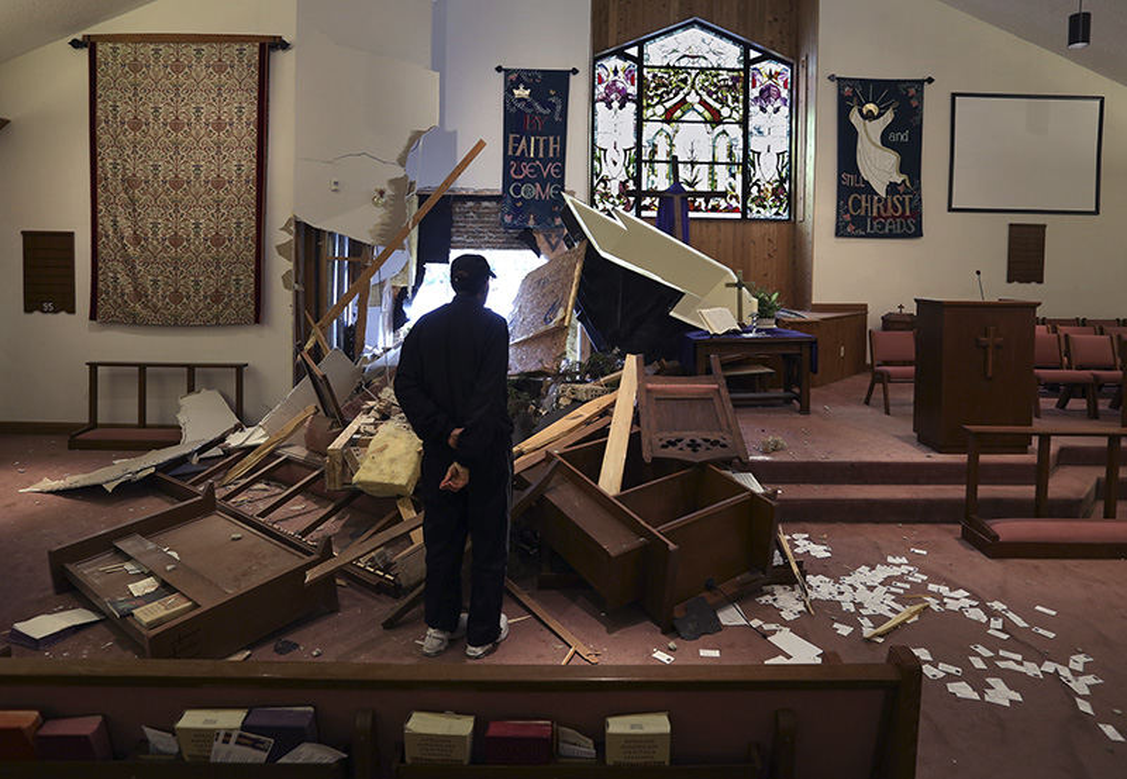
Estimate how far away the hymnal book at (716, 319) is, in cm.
652.7
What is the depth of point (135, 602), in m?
3.389
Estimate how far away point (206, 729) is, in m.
1.504
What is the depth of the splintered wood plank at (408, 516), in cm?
436.7
